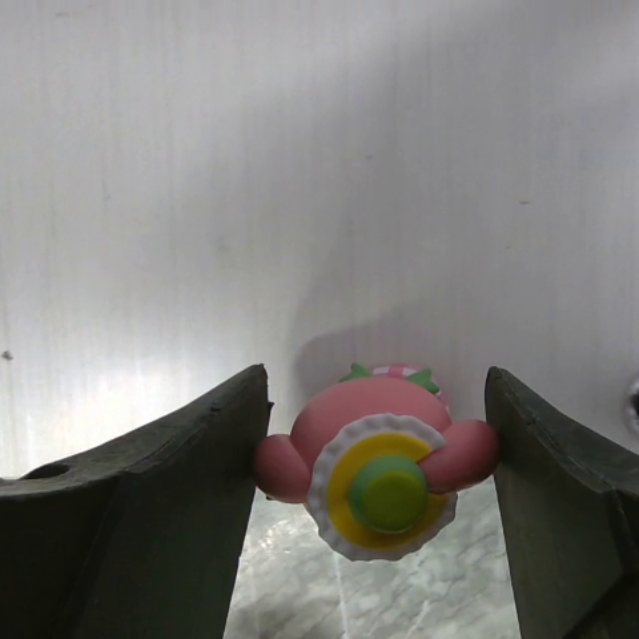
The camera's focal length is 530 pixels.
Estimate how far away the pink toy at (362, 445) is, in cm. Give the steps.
True size ≈ 4.2 cm
Endpoints: (312, 400), (446, 522)
Size in the image = √((446 − 312)² + (522 − 400)²) = 181 px
Depth = focal length × true size ÷ size in the image = 530 × 4.2 ÷ 181 = 12.3 cm
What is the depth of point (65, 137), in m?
0.161
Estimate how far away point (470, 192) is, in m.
0.162
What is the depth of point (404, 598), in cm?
23.7
